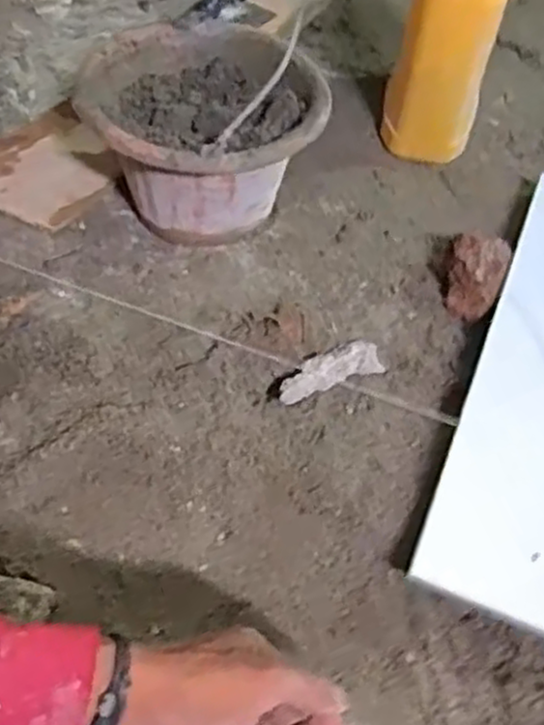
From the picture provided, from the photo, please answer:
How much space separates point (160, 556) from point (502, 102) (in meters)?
0.86

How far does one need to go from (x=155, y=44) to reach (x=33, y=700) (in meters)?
0.68

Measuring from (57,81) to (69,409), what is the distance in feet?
1.79

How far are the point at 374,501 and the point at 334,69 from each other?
0.81 meters

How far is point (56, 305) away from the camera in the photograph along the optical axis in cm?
72.7

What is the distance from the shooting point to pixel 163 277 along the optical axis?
2.679 ft

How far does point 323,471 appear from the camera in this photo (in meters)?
0.64

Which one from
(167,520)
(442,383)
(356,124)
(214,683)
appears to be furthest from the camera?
(356,124)

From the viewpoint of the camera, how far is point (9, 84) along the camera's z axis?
38.61 inches

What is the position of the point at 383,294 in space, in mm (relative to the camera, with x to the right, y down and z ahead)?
(116, -71, 794)

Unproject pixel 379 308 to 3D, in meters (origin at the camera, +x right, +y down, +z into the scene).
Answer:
(0.111, -0.055, 0.785)

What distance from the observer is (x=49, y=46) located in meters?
1.05

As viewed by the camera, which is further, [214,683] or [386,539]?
[386,539]

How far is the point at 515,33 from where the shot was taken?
1234mm

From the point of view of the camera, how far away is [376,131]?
1044mm

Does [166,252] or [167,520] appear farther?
[166,252]

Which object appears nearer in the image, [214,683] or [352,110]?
[214,683]

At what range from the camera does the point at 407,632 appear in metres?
0.56

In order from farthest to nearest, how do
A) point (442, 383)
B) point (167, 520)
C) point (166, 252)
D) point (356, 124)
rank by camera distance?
point (356, 124) → point (166, 252) → point (442, 383) → point (167, 520)

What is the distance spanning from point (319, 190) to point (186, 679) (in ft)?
2.12

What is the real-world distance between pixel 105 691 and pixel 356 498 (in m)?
0.28

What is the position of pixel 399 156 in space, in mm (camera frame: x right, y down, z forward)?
(171, -276, 1004)

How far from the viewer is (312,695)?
440 millimetres
